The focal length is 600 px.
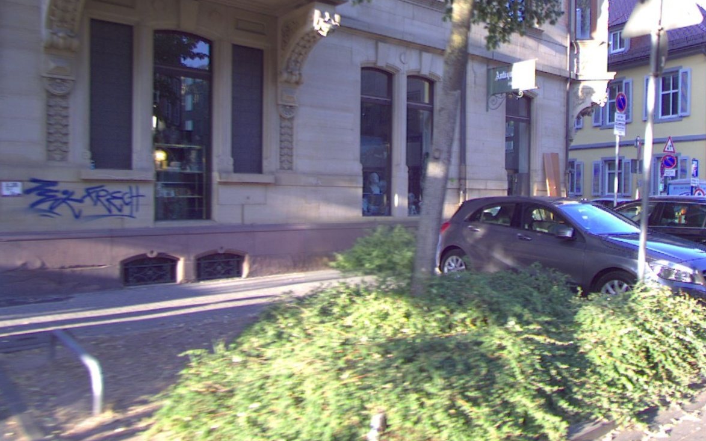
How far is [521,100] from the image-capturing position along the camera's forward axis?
15.1 m

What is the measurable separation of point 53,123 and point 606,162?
2759 centimetres

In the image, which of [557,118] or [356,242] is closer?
[356,242]

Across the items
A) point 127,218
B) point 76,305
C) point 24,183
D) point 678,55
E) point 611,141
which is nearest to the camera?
point 76,305

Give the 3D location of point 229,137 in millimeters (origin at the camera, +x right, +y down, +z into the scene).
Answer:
(-2019, -1320, 9903)

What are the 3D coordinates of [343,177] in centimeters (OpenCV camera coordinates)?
(-16, -78, 1128)

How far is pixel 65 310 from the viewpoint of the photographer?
289 inches

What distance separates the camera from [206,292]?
340 inches

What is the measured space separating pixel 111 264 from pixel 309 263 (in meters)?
3.37

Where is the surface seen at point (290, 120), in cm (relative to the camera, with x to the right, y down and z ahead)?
(-110, -171, 1056)

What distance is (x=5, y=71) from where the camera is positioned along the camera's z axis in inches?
314

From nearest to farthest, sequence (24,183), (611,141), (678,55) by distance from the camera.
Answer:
(24,183), (678,55), (611,141)

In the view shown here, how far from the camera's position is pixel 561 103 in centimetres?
1525

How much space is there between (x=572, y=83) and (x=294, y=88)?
8739 millimetres

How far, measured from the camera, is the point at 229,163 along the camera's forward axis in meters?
9.89

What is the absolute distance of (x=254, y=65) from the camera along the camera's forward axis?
1025 centimetres

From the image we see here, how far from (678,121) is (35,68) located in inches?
1034

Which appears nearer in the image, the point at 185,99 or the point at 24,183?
the point at 24,183

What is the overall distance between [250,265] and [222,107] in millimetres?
2533

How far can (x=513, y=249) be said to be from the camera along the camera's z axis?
805 cm

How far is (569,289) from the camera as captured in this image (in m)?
6.09

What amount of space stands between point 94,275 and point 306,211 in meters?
3.66

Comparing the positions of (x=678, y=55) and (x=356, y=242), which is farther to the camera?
(x=678, y=55)
